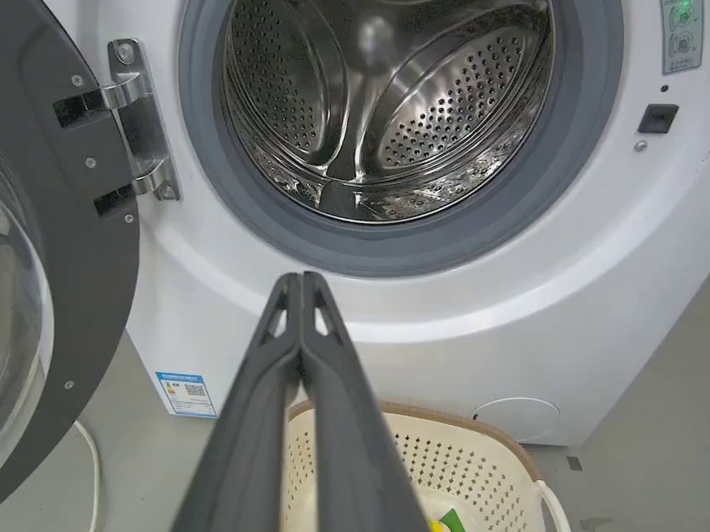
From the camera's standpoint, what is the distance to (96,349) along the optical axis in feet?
1.090

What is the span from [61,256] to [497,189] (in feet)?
1.280

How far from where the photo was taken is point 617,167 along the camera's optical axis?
1.121ft

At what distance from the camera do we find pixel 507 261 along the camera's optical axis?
0.406 m

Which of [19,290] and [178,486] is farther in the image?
[178,486]

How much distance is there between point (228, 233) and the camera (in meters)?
0.399

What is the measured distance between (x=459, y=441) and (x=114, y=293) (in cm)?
41.7

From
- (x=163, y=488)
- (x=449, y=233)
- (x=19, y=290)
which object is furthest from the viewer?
(x=163, y=488)

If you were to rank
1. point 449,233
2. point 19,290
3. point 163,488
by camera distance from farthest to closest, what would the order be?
point 163,488, point 449,233, point 19,290

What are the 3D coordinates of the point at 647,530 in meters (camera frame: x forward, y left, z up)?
(0.527, -0.377, -0.342)

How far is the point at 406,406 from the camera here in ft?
1.595

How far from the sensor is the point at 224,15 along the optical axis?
0.905 ft

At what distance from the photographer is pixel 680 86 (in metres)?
0.300

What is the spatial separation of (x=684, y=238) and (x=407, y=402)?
345 millimetres

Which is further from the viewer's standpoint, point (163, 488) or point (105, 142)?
point (163, 488)

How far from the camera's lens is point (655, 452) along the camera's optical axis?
0.610m

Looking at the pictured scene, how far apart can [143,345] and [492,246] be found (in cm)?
44.0

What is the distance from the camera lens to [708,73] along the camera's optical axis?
291mm

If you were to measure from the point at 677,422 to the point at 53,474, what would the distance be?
0.980 m

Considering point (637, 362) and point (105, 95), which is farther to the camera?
point (637, 362)

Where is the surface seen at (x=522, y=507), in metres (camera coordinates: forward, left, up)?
(0.438, -0.179, -0.260)

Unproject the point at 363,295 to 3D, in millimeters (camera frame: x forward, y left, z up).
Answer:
(444, -8, -34)

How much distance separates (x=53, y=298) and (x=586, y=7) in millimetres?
436
